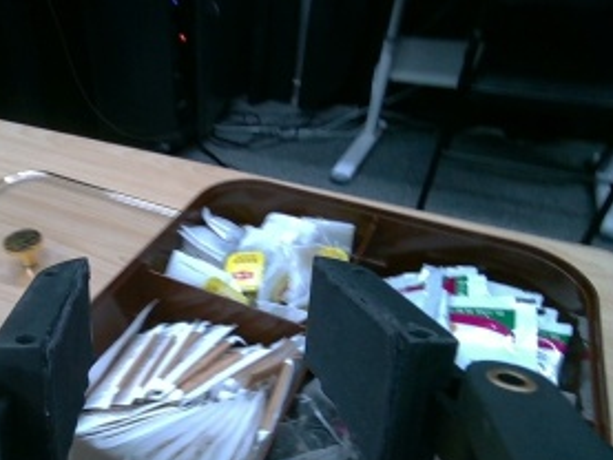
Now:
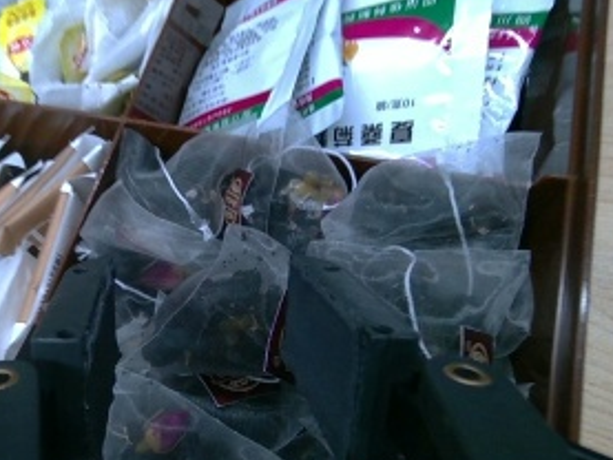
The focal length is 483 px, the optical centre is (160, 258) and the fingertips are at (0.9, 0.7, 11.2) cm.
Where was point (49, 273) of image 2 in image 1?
[281, 406]
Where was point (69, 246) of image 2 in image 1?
[292, 394]
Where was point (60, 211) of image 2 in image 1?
[285, 373]
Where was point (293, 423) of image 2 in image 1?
out of view
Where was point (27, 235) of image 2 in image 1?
[261, 381]
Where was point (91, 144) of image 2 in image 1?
[304, 341]
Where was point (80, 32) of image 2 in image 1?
[287, 278]
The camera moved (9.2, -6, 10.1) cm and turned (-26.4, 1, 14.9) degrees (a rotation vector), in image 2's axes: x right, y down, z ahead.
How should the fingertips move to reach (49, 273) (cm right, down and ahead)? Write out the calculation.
Match in image 1: (281, 406)
Lens distortion: small
Without the rotation = (281, 406) rotated by (26.4, -1, -14.9) degrees = (274, 146)
Shift in x = 274 - 49 = 225 px
Pixels from centre = 274 - 160 = 114 px
Depth = (focal length * move right - pixels from centre * move ahead) / shift = (483 * 9.2 - 114 * 10.1) / 225 = (4443.6 - 1151.4) / 225 = 3292.2 / 225 = 14.6 cm
Right of the camera = (x - centre x) * depth / focal length = (49 - 160) * 14.6 / 483 = -3.4 cm
Down from the camera = (y - centre y) * depth / focal length = (273 - 258) * 14.6 / 483 = 0.5 cm
Offset = (right, down, depth) - fingertips = (-3.4, 0.5, 14.6) - (0.9, 0.7, 11.2) = (-4.3, -0.2, 3.4) cm
Between the fingers? no
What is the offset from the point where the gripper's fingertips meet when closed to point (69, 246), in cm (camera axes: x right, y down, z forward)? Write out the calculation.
Match in image 1: (292, 394)
Lens distortion: small
Without the rotation = (292, 394) rotated by (26.4, -1, -14.9) degrees = (283, 132)
Shift in x = 283 - 69 = 214 px
Pixels from centre = 283 - 160 = 123 px
Depth = (focal length * move right - pixels from centre * move ahead) / shift = (483 * 9.2 - 123 * 10.1) / 214 = (4443.6 - 1242.3) / 214 = 3201.3 / 214 = 15.0 cm
Right of the camera = (x - centre x) * depth / focal length = (69 - 160) * 15.0 / 483 = -2.8 cm
Down from the camera = (y - centre y) * depth / focal length = (246 - 258) * 15.0 / 483 = -0.4 cm
Offset = (right, down, depth) - fingertips = (-2.8, -0.4, 15.0) - (0.9, 0.7, 11.2) = (-3.7, -1.1, 3.8) cm
Between the fingers? no
